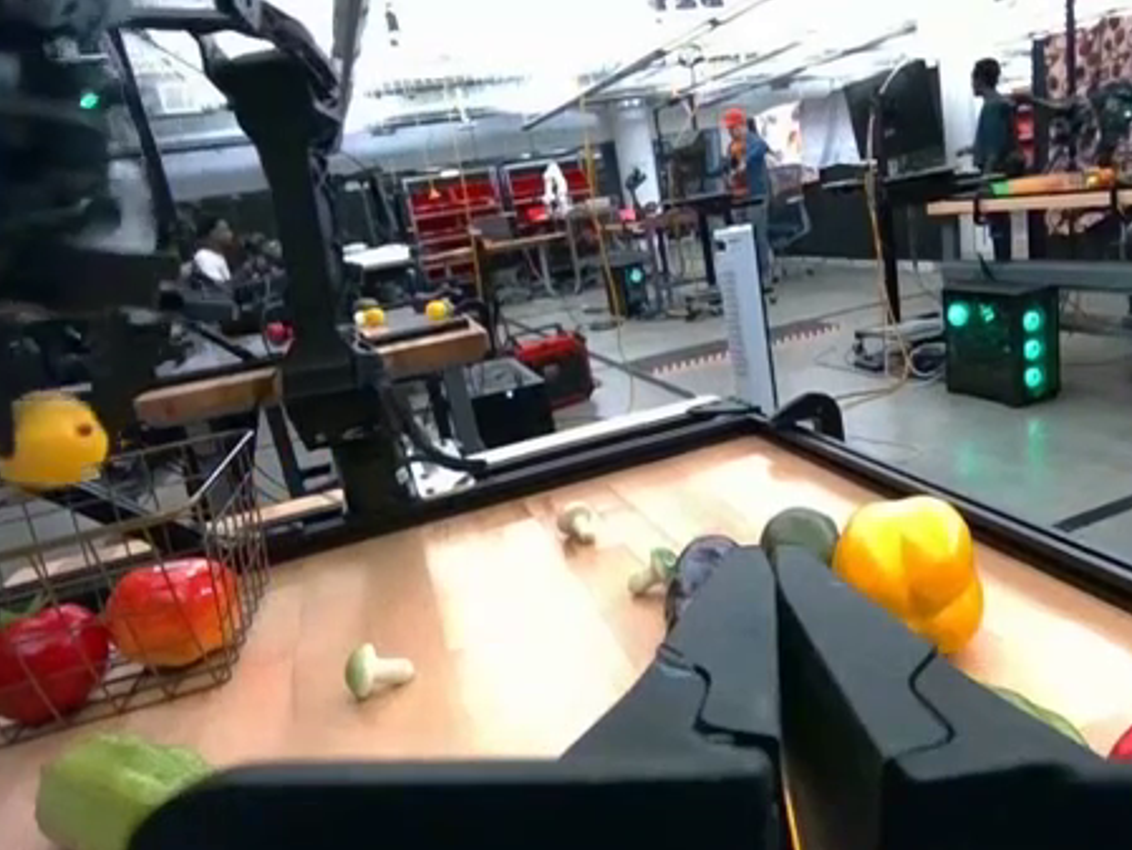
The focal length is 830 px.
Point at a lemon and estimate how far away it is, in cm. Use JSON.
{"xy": [51, 440], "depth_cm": 45.1}
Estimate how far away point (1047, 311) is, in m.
3.354
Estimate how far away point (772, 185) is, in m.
5.408
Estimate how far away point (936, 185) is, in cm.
358.5
